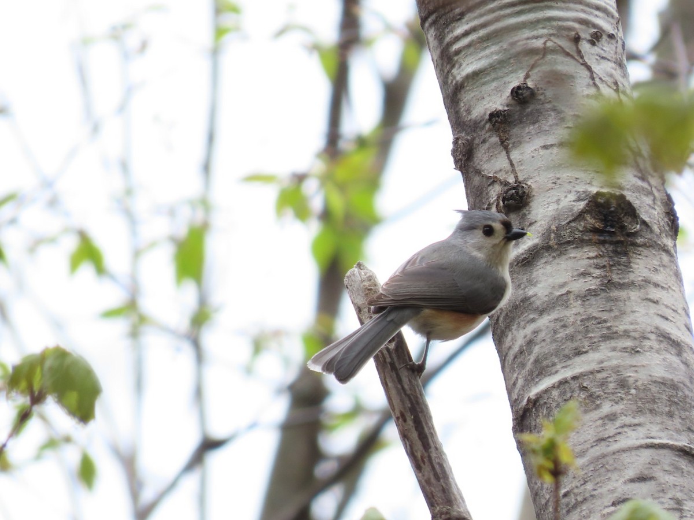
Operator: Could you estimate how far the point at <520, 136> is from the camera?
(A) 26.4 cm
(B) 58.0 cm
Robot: B
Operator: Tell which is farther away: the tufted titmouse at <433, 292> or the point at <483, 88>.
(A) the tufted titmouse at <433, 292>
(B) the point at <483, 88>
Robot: A
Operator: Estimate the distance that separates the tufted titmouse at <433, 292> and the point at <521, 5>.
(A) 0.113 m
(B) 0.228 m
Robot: B
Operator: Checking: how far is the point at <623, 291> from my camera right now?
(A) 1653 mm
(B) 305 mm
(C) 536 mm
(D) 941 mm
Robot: C
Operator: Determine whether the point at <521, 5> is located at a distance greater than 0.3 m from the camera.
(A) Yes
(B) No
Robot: A
